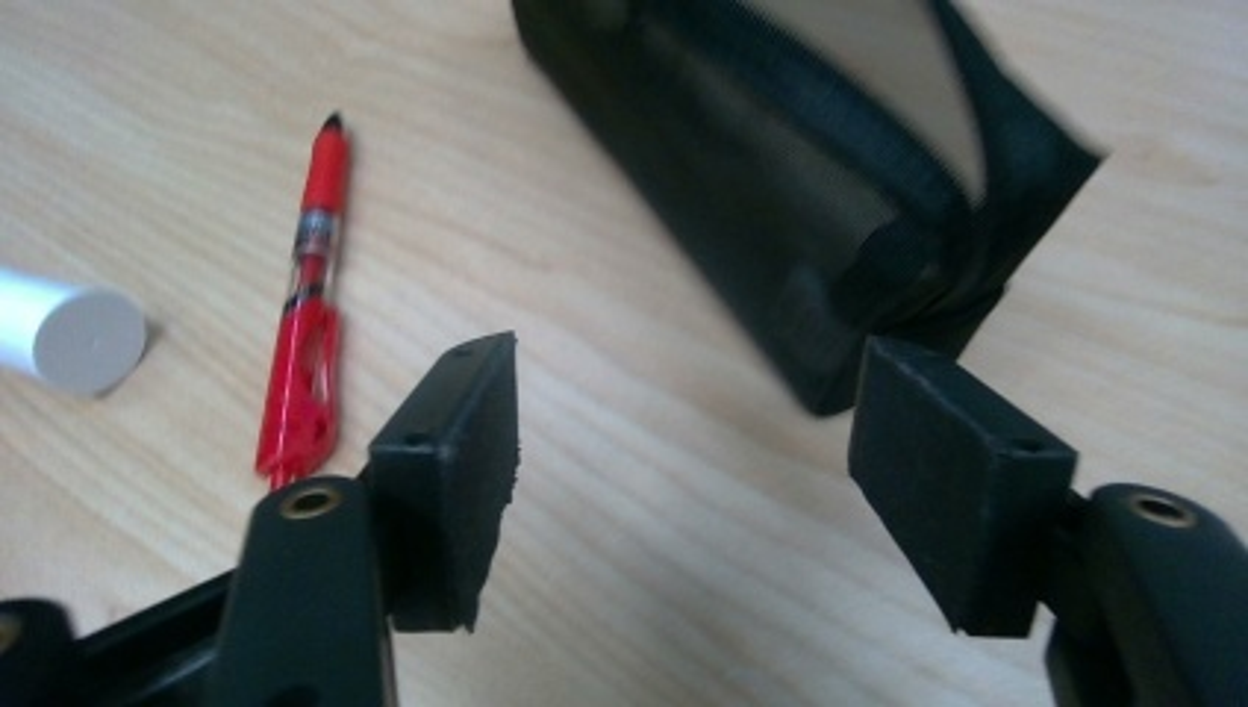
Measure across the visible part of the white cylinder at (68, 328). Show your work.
Real size ≈ 2.4 cm
Edges: (55, 388), (78, 288)
Apparent size = √((78 − 55)² + (388 − 288)²) = 103 px
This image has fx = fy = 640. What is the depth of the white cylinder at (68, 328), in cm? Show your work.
Depth = focal length × real size / apparent size = 640 × 2.4 / 103 = 14.9 cm
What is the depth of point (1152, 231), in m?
0.203
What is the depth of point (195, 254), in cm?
19.2
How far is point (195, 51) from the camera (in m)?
0.260
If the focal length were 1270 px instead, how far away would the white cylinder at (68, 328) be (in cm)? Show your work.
Depth = focal length × real size / apparent size = 1270 × 2.4 / 103 = 29.6 cm
